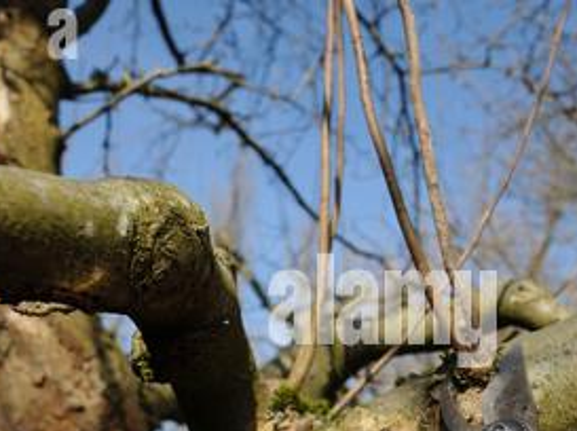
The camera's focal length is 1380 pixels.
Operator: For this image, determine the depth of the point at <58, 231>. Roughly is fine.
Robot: 55 cm
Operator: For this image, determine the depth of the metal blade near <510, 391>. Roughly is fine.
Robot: 67 cm
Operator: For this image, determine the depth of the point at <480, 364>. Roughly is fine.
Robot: 66 cm
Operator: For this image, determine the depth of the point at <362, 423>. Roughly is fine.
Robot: 75 cm
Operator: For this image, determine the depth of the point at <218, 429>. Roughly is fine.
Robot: 78 cm
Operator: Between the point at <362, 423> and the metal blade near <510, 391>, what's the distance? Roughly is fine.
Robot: 11 cm
